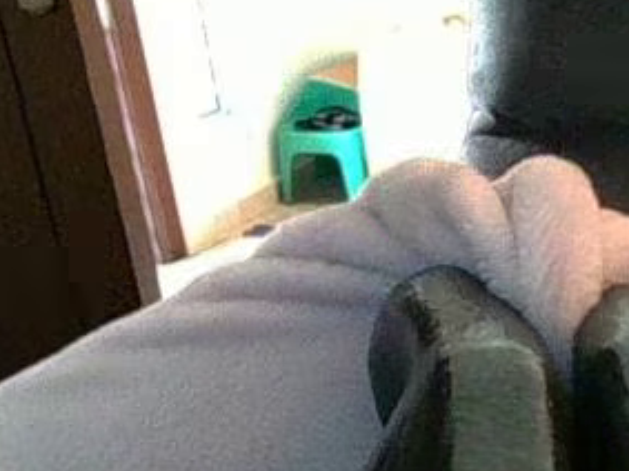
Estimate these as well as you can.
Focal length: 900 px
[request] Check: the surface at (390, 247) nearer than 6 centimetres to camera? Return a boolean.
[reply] false
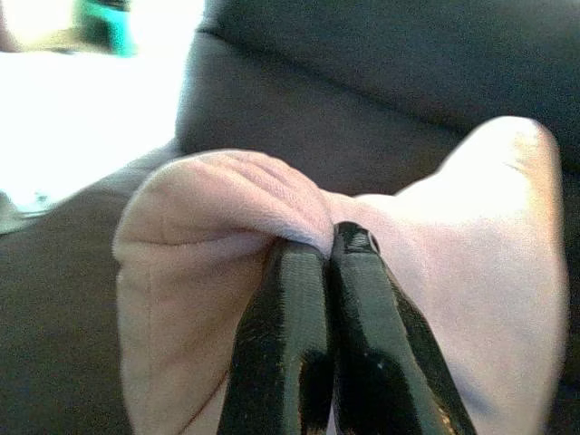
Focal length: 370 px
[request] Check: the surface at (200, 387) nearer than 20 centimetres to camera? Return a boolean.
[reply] true
